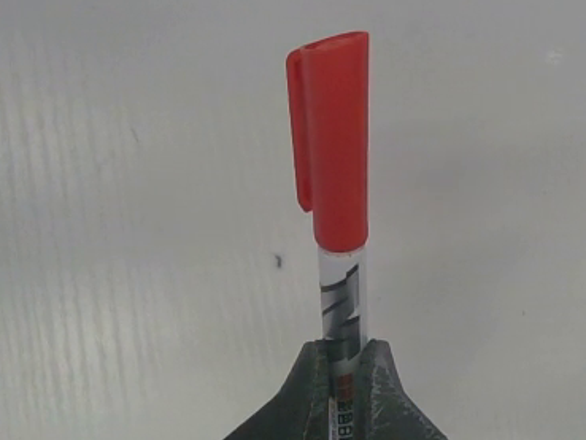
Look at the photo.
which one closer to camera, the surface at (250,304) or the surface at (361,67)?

the surface at (361,67)

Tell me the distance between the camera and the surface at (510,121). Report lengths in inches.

9.7 inches

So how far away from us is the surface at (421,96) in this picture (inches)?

9.6 inches

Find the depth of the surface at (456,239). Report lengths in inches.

9.4 inches

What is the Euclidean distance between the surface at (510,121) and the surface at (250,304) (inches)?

5.0 inches

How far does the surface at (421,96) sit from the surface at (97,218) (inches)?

5.2 inches

